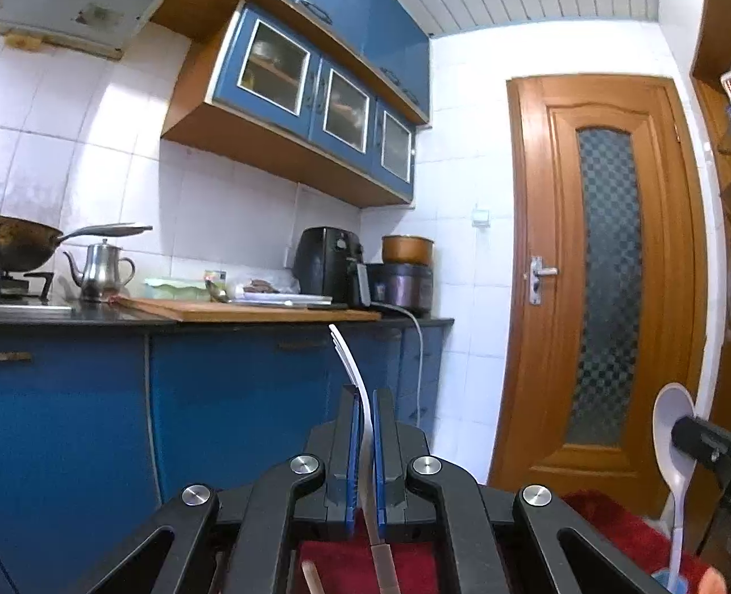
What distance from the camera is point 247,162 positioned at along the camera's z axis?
117.7cm

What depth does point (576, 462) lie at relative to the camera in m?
1.091

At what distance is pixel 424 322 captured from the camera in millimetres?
1285

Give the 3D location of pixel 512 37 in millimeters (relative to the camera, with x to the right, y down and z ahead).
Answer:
(750, -1342, 1328)

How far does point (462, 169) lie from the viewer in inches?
58.73

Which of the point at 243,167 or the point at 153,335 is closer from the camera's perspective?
the point at 153,335

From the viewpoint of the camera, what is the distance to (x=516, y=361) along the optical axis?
1.256 meters

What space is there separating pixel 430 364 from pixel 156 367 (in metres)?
1.104

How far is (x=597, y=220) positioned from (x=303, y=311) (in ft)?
3.740

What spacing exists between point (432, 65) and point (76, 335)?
1.941 meters

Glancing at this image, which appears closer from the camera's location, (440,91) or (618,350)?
(618,350)

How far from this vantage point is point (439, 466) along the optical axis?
0.252 ft

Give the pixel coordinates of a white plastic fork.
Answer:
(346, 356)

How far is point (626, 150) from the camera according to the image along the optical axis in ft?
3.436

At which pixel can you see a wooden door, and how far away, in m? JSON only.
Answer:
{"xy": [605, 279], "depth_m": 1.105}

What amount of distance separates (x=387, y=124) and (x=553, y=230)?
32.45 inches

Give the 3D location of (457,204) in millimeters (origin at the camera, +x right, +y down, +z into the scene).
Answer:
(411, -415, 1506)

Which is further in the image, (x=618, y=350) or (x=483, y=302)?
(x=483, y=302)

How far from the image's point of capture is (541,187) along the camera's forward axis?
3.991ft
